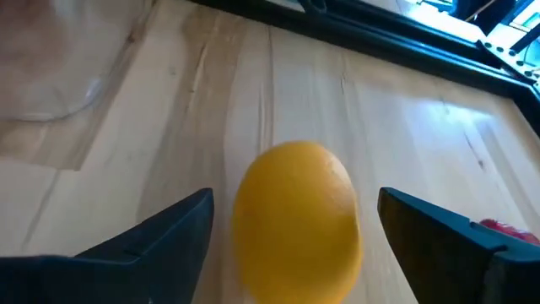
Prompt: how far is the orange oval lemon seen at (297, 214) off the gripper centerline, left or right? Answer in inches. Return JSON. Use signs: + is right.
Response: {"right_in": -0.1}

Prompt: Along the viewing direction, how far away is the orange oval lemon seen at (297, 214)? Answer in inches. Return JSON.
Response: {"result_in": 4.0}

